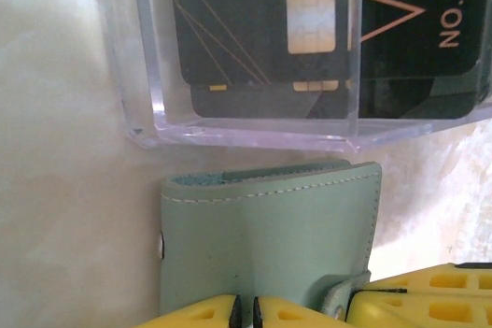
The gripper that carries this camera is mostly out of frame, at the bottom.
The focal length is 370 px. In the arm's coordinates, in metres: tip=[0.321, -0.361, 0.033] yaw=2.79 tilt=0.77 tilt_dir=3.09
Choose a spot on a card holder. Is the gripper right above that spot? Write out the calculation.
Card holder: pixel (269, 232)
Where the gripper would land: (244, 310)
Offset right in the image ≈ 0.007 m
Offset up in the image ≈ 0.021 m
Image right, in the arm's axes = (cos(yaw), sin(yaw)) = (cos(2.79), sin(2.79)) = (-0.939, 0.344)
Image up, in the arm's axes = (-sin(yaw), cos(yaw)) = (-0.344, -0.939)
Move = offset right * image right + offset up * image up = 0.007 * (-0.939, 0.344) + 0.021 * (-0.344, -0.939) = (-0.014, -0.017) m
Goal = tip + move = (0.321, -0.361) + (-0.014, -0.017) = (0.307, -0.378) m
Distance to move = sqrt((-0.014)^2 + (-0.017)^2) = 0.022 m
Lined up (within 0.02 m)? 0.022 >= 0.02, so no
